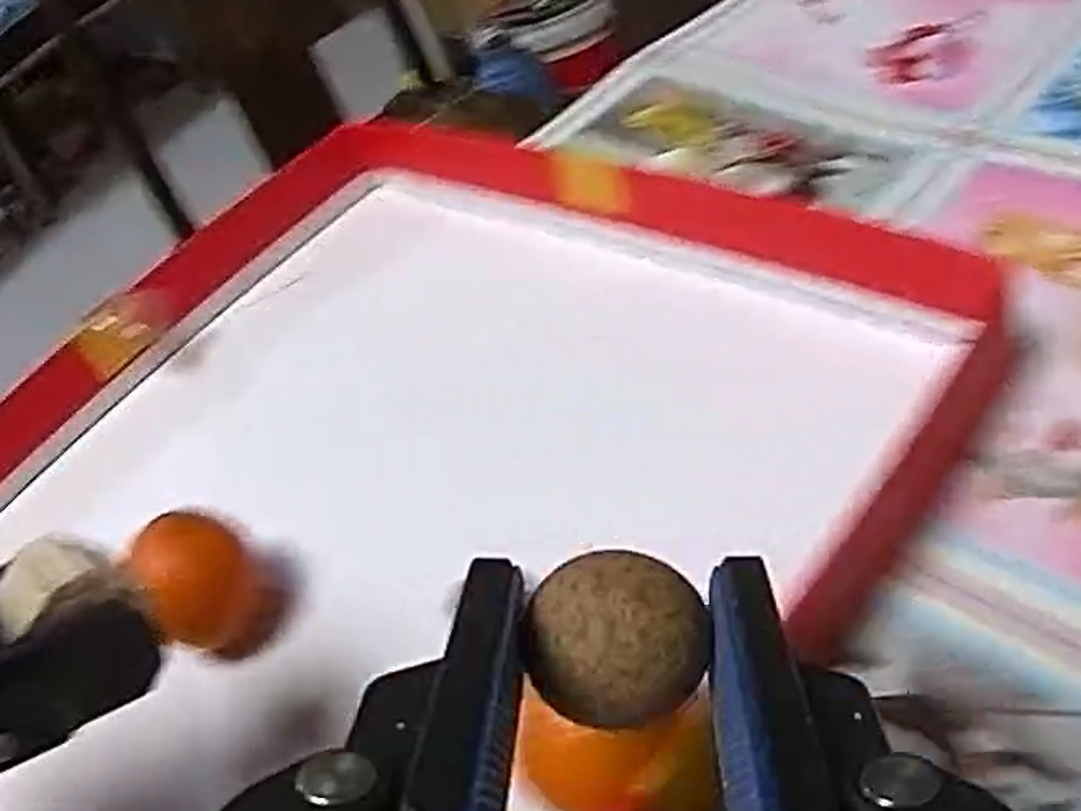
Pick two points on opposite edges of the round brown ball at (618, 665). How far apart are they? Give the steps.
True span ≈ 2.0 cm
Edges: (618, 551), (618, 728)
Span in the image = 728 − 551 = 177 px
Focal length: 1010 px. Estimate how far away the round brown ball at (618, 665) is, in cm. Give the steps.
Depth = focal length × true span ÷ span in the image = 1010 × 2.0 ÷ 177 = 11.4 cm
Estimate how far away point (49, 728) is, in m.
0.137
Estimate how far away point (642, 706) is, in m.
0.107
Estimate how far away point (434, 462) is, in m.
0.252
